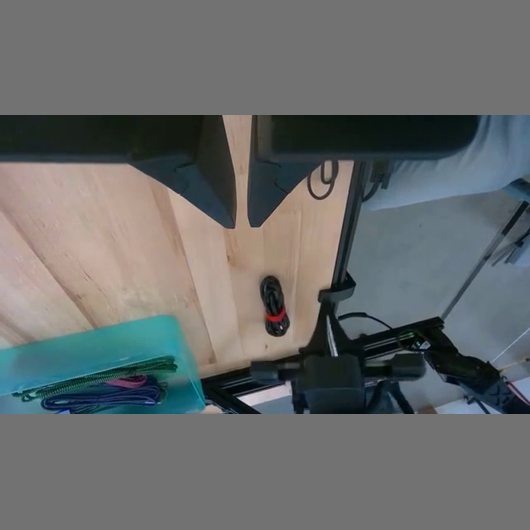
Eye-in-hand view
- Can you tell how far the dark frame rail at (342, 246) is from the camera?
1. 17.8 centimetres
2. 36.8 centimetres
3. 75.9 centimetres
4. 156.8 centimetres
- 2. 36.8 centimetres
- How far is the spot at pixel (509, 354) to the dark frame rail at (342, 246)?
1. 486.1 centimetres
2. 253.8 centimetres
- 1. 486.1 centimetres
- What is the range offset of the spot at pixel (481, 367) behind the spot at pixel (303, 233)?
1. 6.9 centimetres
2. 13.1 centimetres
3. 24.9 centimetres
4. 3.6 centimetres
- 2. 13.1 centimetres
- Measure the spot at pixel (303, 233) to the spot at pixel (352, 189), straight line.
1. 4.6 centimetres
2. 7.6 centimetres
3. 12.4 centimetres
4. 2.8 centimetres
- 2. 7.6 centimetres
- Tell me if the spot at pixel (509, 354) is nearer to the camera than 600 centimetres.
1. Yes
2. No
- 1. Yes
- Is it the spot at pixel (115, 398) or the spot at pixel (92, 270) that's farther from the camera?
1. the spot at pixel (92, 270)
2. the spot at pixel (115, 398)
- 2. the spot at pixel (115, 398)
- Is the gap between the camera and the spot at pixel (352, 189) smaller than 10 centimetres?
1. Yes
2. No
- 2. No
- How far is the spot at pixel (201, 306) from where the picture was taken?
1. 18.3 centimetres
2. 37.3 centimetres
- 2. 37.3 centimetres
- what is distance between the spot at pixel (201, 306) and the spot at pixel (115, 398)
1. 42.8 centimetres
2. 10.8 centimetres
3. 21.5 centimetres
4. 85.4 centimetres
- 3. 21.5 centimetres
